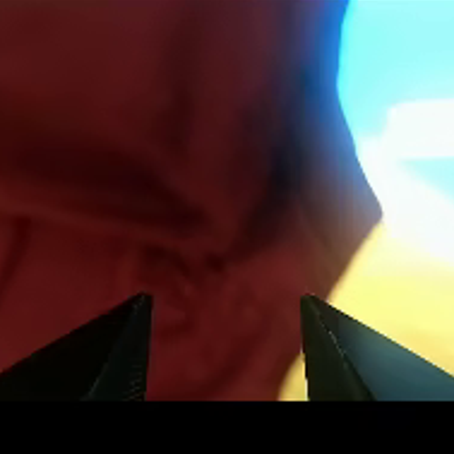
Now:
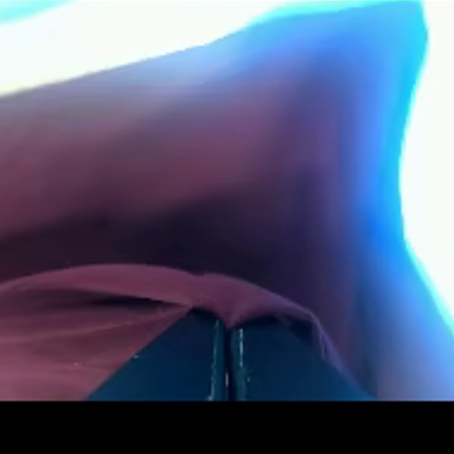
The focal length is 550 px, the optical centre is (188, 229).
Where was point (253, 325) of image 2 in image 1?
on the gripper
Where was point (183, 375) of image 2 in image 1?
on the gripper
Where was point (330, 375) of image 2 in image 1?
on the gripper
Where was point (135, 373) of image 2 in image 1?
on the gripper
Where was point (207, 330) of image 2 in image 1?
on the gripper
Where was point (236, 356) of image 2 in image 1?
on the gripper
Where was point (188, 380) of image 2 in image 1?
on the gripper
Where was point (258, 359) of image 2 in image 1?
on the gripper
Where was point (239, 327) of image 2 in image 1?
on the gripper
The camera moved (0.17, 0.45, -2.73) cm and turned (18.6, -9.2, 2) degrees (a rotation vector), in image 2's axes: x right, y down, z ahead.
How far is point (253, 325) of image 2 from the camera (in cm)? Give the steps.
In image 1: it moves with the camera, so can't triangulate
Estimated depth ≈ 13.9 cm
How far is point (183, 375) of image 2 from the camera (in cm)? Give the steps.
In image 1: it moves with the camera, so can't triangulate
Estimated depth ≈ 11.0 cm
